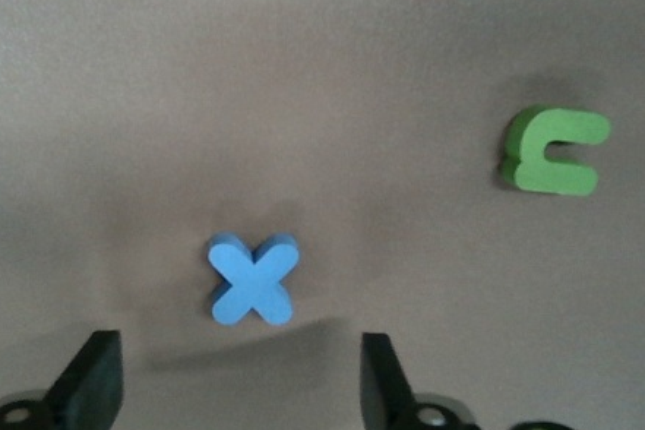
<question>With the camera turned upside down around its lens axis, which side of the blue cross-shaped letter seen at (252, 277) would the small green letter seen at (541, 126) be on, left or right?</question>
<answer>left</answer>
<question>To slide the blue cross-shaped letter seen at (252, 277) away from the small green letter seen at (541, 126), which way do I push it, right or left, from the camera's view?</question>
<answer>left</answer>
